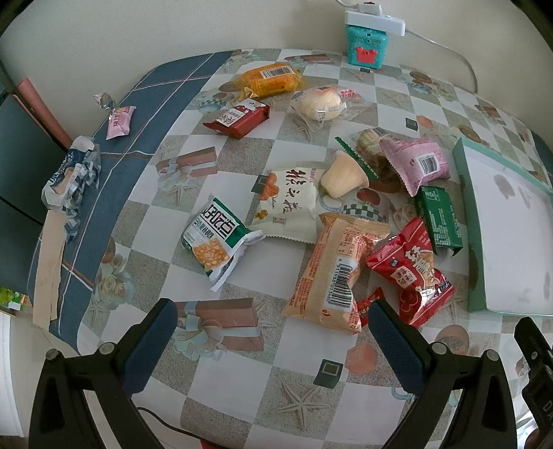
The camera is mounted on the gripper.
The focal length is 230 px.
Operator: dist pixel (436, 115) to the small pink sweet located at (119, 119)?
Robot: Close to 57 centimetres.
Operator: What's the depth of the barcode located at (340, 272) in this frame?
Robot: Roughly 16 centimetres.
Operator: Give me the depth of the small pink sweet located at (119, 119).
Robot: 32 centimetres from the camera.
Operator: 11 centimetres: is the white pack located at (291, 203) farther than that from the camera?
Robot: Yes.
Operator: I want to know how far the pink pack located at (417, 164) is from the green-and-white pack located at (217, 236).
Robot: Approximately 21 centimetres.
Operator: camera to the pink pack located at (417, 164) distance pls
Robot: Its depth is about 19 centimetres.
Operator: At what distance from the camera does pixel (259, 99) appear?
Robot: Its depth is about 32 centimetres.
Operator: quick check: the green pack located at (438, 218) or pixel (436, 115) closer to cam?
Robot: The green pack located at (438, 218) is closer.
